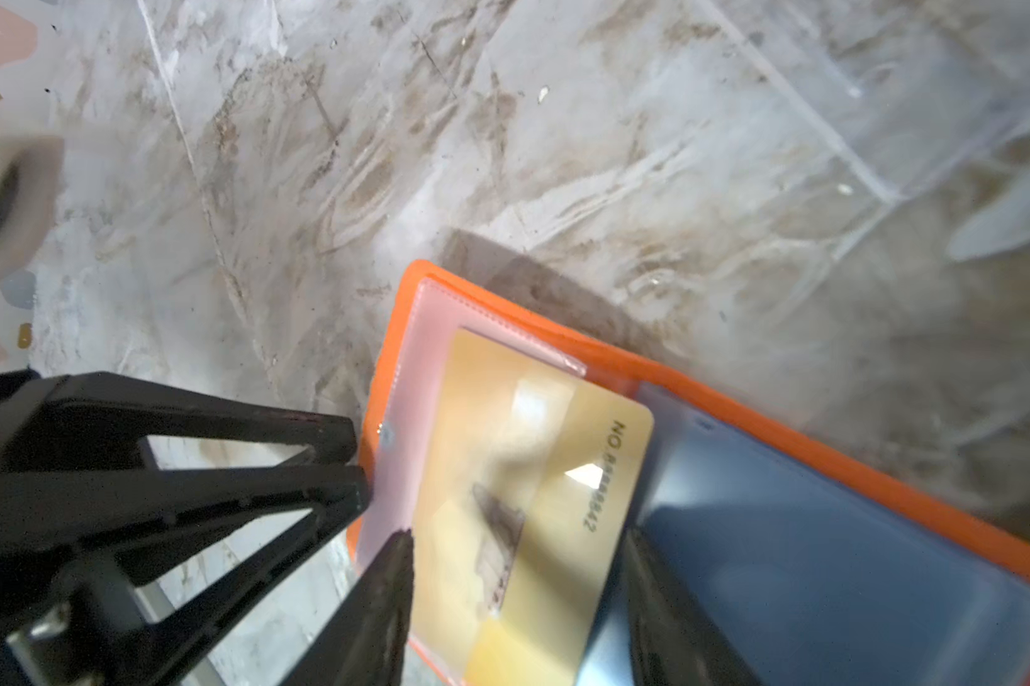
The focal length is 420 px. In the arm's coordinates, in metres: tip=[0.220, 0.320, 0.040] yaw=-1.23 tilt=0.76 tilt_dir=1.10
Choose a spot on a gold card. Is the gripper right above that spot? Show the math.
Gold card: at (537, 442)
Going straight down, the gripper lands at: (534, 538)
Offset right in the image ≈ 0.001 m
Offset up in the image ≈ 0.022 m
Image right, in the arm's axes = (cos(yaw), sin(yaw)) = (cos(-1.23), sin(-1.23)) = (0.334, -0.942)
Image up, in the arm's axes = (-sin(yaw), cos(yaw)) = (0.942, 0.334)
Move = offset right * image right + offset up * image up = 0.001 * (0.334, -0.942) + 0.022 * (0.942, 0.334) = (0.021, 0.006) m
Goal = tip + move = (0.220, 0.320) + (0.021, 0.006) = (0.241, 0.326) m
Length of the move = sqrt(0.021^2 + 0.006^2) = 0.022 m
Lined up (within 0.02 m)? 0.022 >= 0.02, so no
